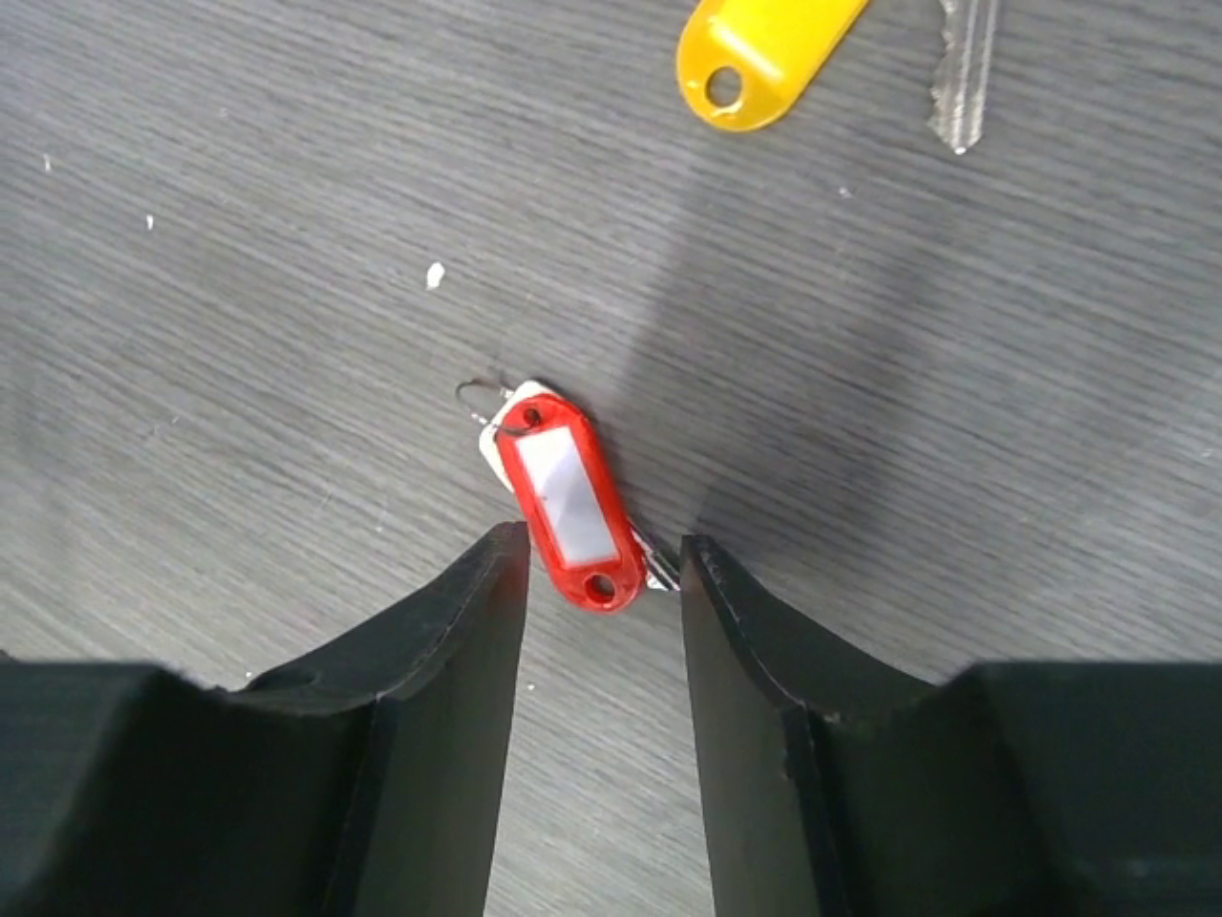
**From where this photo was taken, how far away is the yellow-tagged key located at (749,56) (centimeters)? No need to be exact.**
12

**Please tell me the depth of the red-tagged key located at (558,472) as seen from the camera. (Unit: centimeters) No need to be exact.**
15

